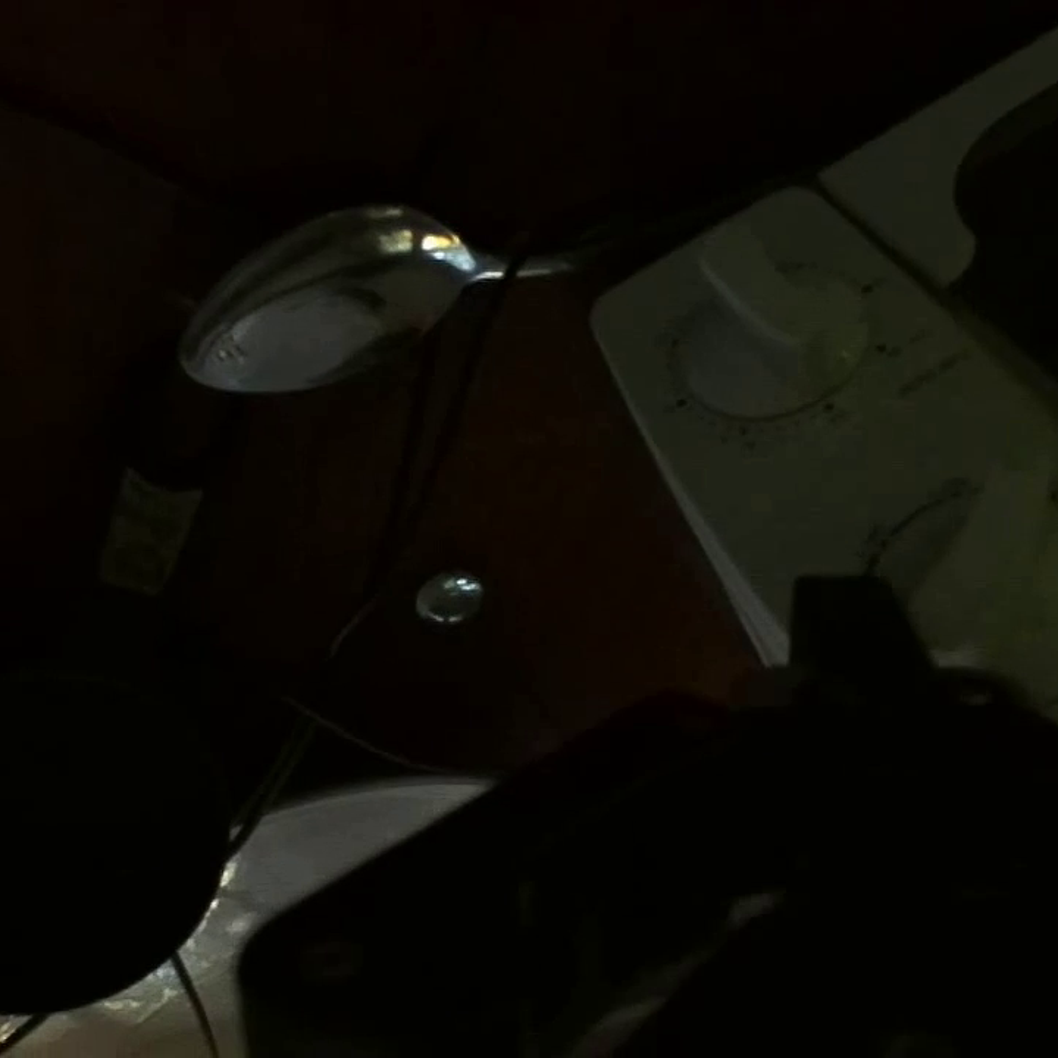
What's your best estimate of how long the spoon is, in inches?
Answer: 2.4 inches.
camera to the round white knob at column 767, row 350 distance pls
Report lengths in inches.
Answer: 8.4 inches.
